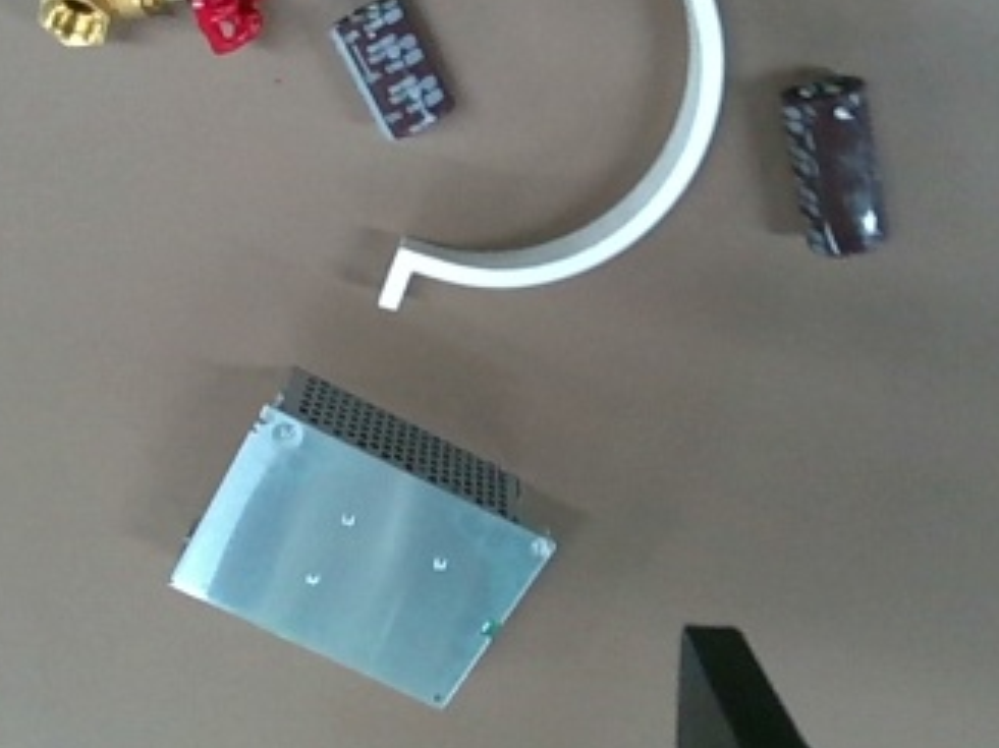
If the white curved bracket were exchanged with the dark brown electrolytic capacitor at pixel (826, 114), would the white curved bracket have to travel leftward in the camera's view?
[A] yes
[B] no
B
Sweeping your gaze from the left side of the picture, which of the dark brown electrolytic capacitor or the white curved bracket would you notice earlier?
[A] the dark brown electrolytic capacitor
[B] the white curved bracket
B
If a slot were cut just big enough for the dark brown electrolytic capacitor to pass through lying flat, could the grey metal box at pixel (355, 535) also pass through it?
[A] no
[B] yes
A
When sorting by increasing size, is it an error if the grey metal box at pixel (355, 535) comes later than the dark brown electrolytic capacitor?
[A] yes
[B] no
B
